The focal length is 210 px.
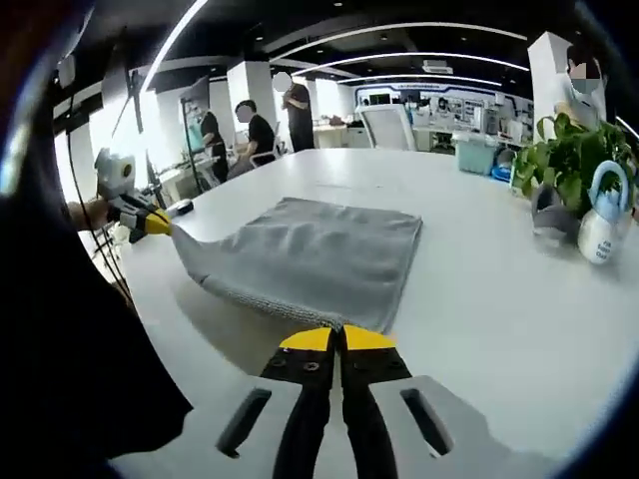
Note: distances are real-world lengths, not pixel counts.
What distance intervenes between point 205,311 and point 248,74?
4.799 m

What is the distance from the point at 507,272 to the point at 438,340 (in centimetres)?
16.7

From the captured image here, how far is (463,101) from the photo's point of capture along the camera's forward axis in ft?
14.333

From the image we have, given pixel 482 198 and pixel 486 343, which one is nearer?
pixel 486 343

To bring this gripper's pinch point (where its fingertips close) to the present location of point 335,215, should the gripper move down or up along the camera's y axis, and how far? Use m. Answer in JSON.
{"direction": "up", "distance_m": 0.090}

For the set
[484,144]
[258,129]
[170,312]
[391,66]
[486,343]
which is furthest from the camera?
[391,66]

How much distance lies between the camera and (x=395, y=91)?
5353mm

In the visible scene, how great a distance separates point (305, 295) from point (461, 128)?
3.287 metres

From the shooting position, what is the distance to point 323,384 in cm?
6.1

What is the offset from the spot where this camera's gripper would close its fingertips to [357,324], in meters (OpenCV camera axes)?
(0.017, 0.041, 0.077)

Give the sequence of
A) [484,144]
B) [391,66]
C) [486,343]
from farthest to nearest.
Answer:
[391,66] → [484,144] → [486,343]

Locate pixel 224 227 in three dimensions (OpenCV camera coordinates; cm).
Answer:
(-25.2, -1.2, 45.6)

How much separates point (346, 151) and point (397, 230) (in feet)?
2.723

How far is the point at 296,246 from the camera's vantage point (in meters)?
0.346

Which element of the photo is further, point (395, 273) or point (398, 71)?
point (398, 71)

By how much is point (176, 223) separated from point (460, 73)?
732.1cm

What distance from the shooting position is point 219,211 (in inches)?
21.63

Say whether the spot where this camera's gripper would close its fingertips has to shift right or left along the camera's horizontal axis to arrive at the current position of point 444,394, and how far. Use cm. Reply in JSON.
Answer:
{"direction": "right", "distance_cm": 2.6}

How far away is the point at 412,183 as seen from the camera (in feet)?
1.853

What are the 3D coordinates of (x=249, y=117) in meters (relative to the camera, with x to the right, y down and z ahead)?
(-0.967, -1.359, 2.107)

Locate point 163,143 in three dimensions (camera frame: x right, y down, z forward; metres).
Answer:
(-3.289, -1.744, 2.899)

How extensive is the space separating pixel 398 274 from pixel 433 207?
0.781 ft

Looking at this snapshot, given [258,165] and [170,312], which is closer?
[170,312]

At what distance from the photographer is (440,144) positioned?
437.0 cm

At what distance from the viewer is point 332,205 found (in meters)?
0.477

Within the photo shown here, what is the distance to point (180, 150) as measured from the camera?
10.684ft

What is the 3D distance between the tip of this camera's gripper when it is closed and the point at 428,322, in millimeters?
126
